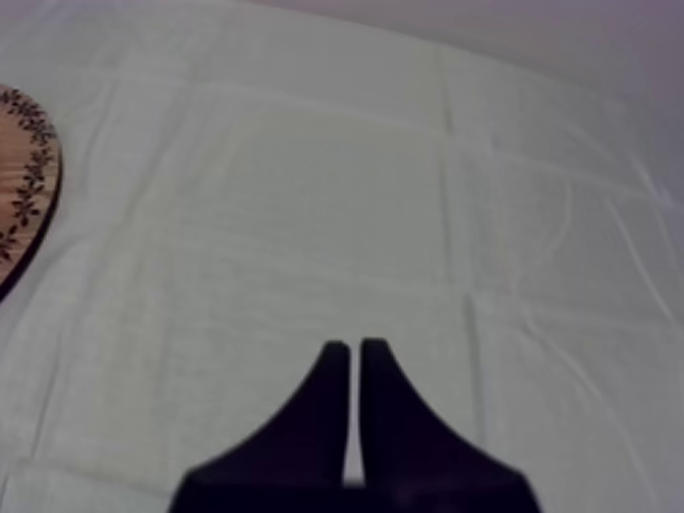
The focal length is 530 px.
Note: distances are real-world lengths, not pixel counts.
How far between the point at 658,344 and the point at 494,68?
0.37 m

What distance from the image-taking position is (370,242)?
14.42 inches

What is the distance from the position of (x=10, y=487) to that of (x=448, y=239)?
1.069ft

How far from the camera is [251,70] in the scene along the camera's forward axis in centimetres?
48.5

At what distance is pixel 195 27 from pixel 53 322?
1.217 ft

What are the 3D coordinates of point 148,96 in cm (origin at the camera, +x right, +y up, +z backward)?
(-17.2, 14.0, -43.1)

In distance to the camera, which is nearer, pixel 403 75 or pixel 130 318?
pixel 130 318

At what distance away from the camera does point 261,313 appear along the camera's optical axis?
1.020ft

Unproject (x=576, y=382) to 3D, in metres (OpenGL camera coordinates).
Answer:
(0.153, -0.083, -0.316)

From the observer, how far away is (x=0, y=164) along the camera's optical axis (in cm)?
34.4

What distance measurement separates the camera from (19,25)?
483mm

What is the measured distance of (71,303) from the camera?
29.1 cm

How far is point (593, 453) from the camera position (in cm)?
28.3

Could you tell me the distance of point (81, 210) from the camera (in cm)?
33.9

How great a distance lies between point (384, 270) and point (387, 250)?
0.061 ft

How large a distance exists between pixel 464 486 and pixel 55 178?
0.38m

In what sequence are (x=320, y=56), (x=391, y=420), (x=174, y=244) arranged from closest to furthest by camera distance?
(x=391, y=420), (x=174, y=244), (x=320, y=56)

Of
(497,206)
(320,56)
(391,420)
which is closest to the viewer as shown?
(391,420)

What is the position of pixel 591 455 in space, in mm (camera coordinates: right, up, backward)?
(151, -122, -282)

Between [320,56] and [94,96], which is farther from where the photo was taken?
[320,56]

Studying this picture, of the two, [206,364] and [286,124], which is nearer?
[206,364]

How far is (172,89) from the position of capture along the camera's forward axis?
0.44 metres

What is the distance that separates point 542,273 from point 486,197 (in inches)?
3.23
